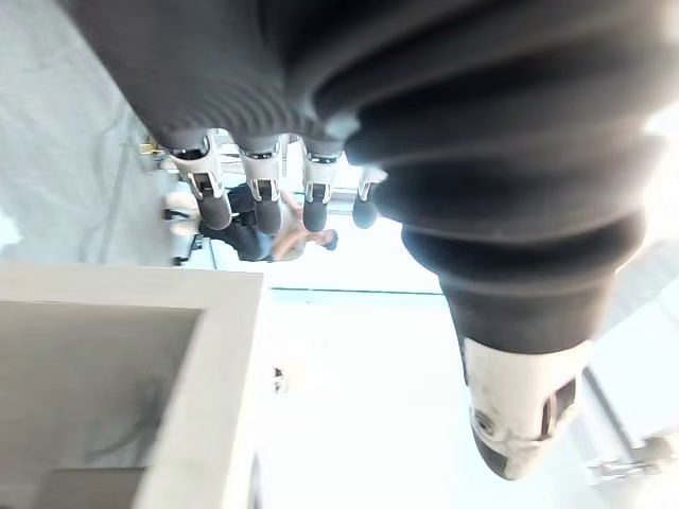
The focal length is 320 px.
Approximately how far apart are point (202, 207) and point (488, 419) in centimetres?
14.9

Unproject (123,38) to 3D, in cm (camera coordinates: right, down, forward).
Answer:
(-3.8, -3.8, 5.4)

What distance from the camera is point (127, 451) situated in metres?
0.167

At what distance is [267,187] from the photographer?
16.9 cm

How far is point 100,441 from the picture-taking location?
16.7 cm

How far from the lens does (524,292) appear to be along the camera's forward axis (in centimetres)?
6.0

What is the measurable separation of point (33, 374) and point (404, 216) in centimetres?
19.0

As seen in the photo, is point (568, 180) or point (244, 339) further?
point (244, 339)

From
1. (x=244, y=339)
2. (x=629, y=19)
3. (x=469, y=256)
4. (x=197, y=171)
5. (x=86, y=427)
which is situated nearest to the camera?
(x=629, y=19)

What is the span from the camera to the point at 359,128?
0.056m

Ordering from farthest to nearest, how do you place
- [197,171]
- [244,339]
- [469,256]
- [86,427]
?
[86,427] → [197,171] → [244,339] → [469,256]

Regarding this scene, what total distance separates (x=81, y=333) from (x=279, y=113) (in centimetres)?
10.1

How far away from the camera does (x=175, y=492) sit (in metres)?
0.058

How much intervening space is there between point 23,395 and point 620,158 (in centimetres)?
24.2

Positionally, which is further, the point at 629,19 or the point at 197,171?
the point at 197,171

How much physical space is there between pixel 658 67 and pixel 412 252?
4.3 cm

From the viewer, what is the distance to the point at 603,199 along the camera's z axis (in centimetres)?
5.1

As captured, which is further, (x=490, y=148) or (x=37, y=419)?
(x=37, y=419)

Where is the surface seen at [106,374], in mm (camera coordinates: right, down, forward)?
(-87, 40, 117)

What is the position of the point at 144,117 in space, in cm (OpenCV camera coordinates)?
(-4.7, -3.4, 7.5)

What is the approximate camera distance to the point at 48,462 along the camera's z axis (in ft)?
0.608

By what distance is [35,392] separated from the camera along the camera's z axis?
0.511ft
